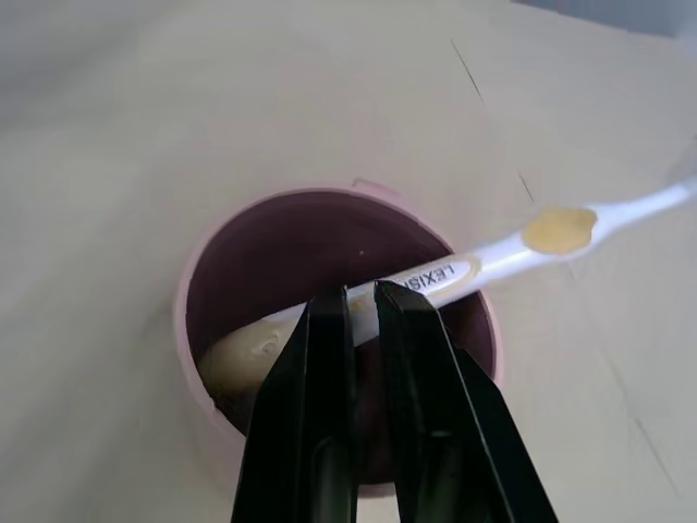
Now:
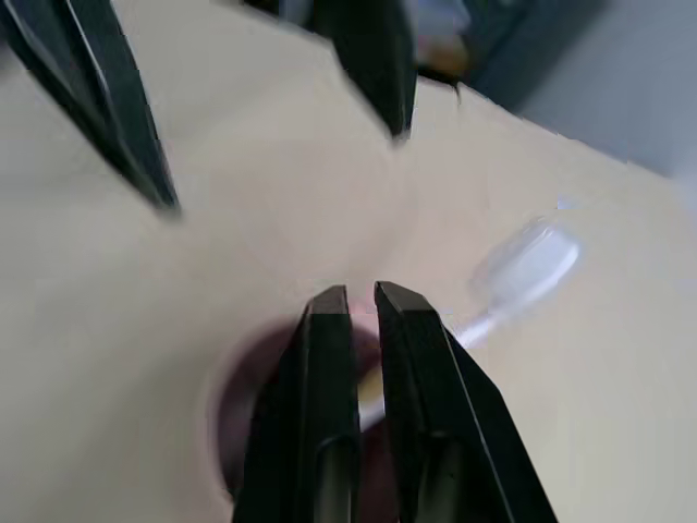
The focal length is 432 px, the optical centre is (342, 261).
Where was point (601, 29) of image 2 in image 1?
out of view
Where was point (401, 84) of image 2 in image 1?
moved
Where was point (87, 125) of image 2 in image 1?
on the gripper
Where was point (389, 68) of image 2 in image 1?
moved
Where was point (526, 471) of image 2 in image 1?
on the gripper
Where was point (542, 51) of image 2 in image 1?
out of view
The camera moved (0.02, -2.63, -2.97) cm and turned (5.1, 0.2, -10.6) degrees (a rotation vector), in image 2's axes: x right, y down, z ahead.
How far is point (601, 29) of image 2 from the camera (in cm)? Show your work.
Same point in image 1: out of view, so can't triangulate
Depth by eye ≈ 85.3 cm
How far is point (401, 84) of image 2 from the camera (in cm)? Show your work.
Same point in image 1: it moved, so can't triangulate
Depth by eye ≈ 13.6 cm
